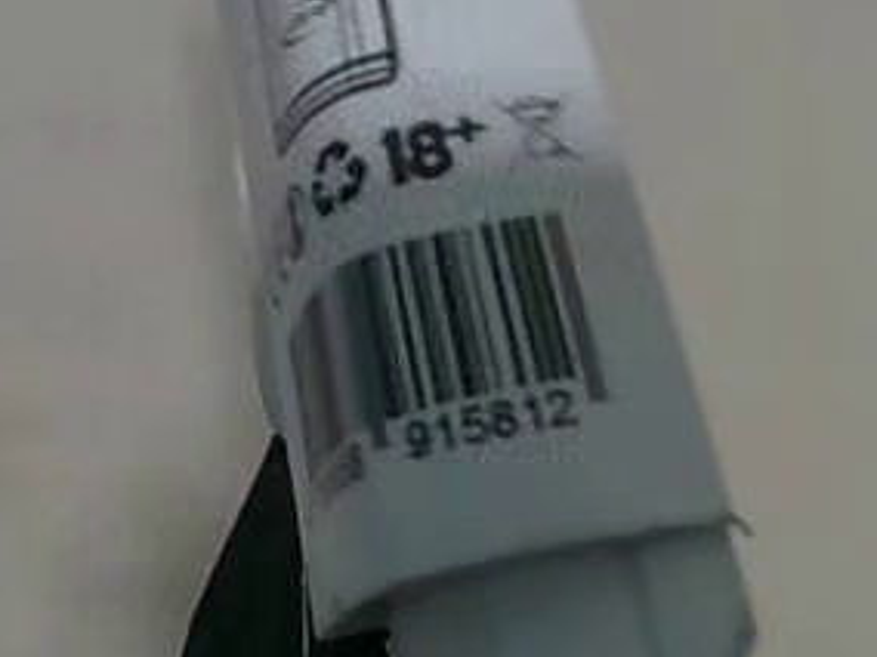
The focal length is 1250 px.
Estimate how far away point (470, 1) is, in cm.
7.6
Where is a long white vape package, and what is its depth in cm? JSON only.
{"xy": [511, 495], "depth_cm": 6.0}
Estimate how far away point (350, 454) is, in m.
0.065
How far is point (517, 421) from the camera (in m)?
0.061
